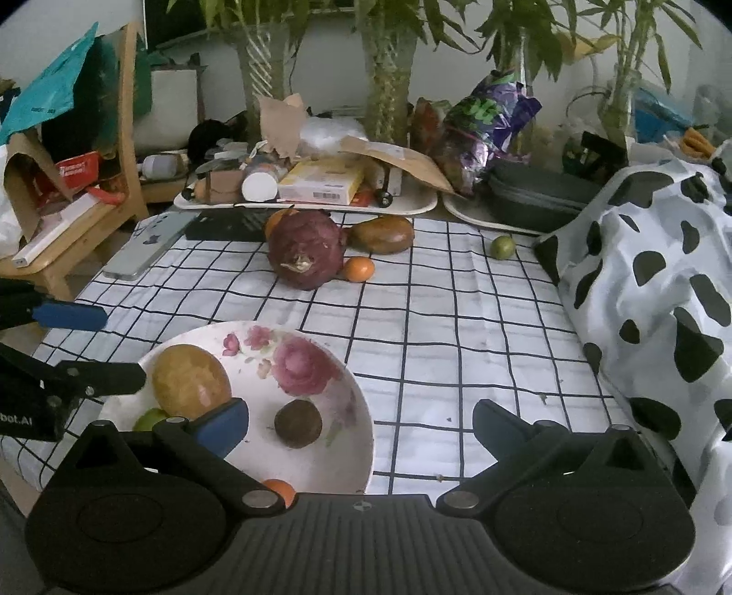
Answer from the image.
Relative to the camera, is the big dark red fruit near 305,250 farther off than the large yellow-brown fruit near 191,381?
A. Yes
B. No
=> A
